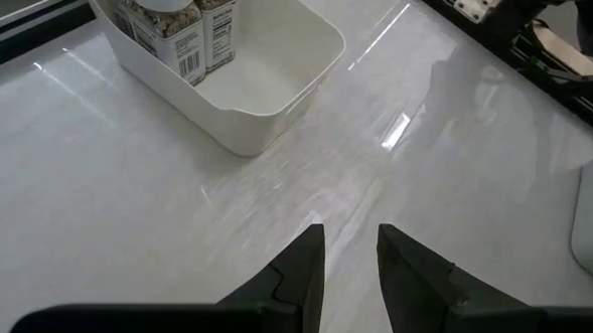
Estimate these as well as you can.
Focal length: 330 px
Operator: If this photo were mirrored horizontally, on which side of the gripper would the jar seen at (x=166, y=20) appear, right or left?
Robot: right
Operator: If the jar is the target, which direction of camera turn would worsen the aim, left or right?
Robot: right
